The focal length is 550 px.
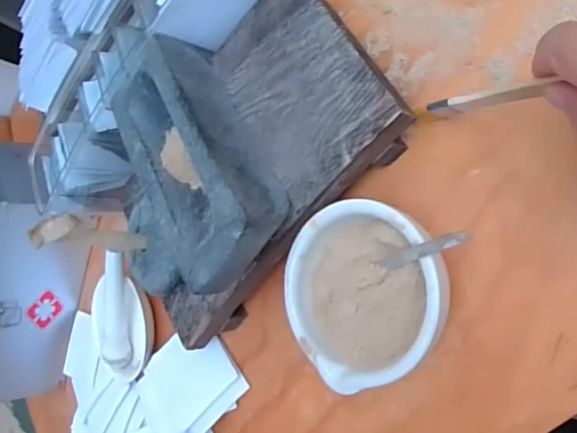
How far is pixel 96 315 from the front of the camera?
50.2cm

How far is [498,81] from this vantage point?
0.944 feet

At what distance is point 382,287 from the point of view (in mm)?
290

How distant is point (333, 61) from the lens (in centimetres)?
31.6

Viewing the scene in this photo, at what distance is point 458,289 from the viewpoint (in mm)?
294

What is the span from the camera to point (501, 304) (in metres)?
0.277

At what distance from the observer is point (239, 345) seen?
0.411 m
